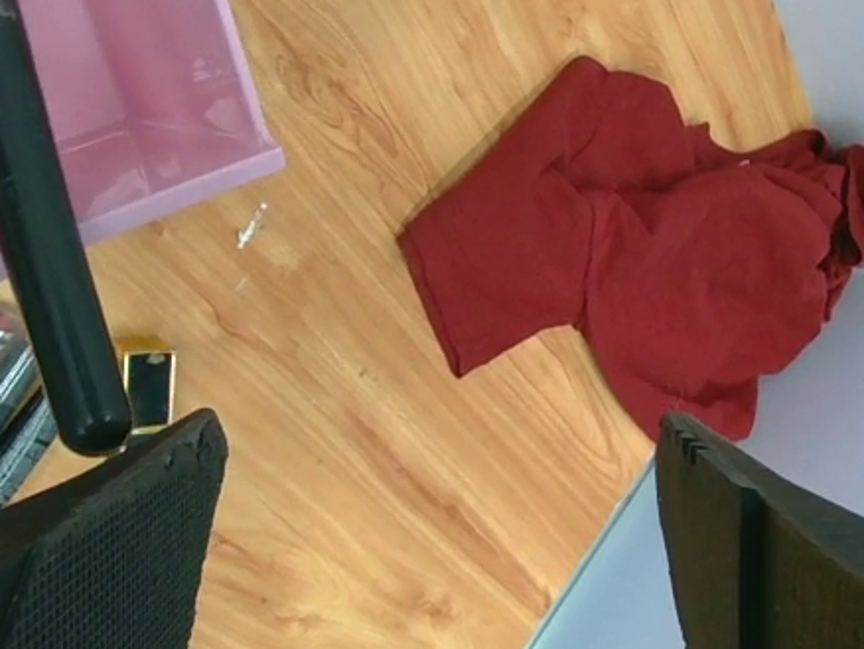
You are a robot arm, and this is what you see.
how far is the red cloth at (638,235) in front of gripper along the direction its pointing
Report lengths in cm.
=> About 31.8 cm.
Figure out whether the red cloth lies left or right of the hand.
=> Looks like right.
